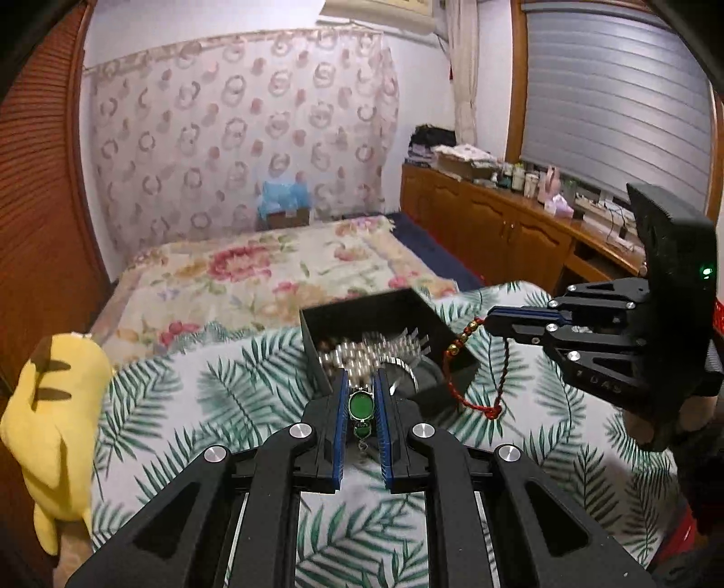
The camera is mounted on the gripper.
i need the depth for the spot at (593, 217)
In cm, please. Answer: 112.9 centimetres or so.
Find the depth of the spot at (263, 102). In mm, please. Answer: That's 1418 millimetres.
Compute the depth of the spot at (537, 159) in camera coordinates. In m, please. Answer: The camera is 1.422 metres from the spot at (537, 159).
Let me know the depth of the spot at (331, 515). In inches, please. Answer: About 6.5 inches from the camera.
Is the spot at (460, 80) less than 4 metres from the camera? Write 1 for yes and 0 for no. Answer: 1
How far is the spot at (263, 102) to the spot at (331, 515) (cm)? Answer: 209.3 centimetres or so.
